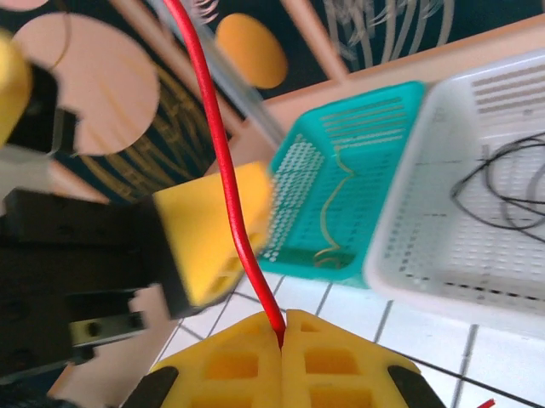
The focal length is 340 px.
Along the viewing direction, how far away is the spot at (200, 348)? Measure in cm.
7.1 cm

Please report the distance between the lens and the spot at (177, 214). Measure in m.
0.151 m

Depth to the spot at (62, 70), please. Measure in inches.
23.4 in

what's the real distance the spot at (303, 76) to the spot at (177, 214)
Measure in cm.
64.1 cm

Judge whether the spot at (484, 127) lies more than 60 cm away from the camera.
No

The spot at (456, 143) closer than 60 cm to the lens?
Yes

